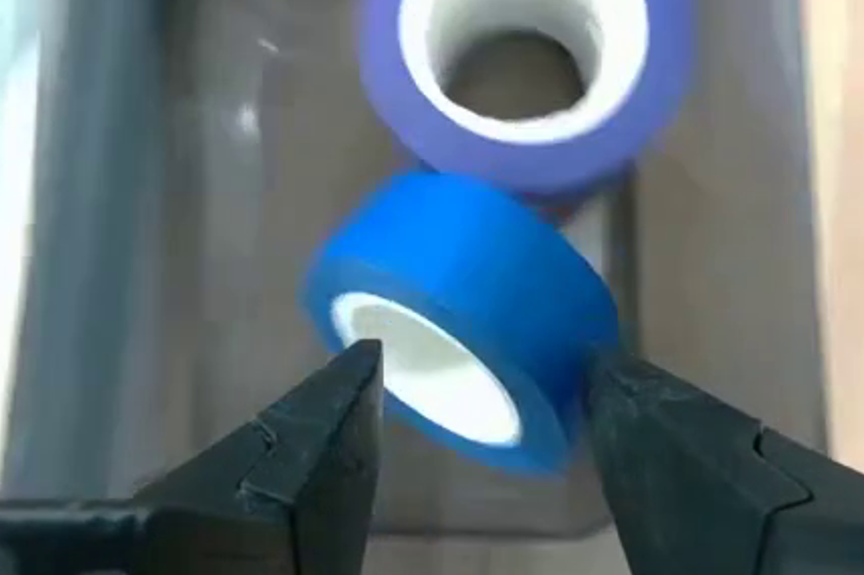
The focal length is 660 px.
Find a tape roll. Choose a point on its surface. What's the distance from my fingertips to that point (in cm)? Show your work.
Where the fingertips would meet: pixel (489, 384), depth ≈ 11.0 cm
Tape roll: pixel (449, 277), depth ≈ 10.0 cm
Ahead = object depth − fingertip depth = 10.0 − 11.0 = -1.0 cm
Right of the fingertips ≈ -0.7 cm
Down from the fingertips ≈ -1.8 cm
Total distance = √(ahead² + right² + down²) = √((-1.0)² + (-0.7)² + (-1.8)²) = 2.2 cm
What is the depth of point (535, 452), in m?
0.118
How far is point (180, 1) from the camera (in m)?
0.183
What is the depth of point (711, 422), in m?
0.075
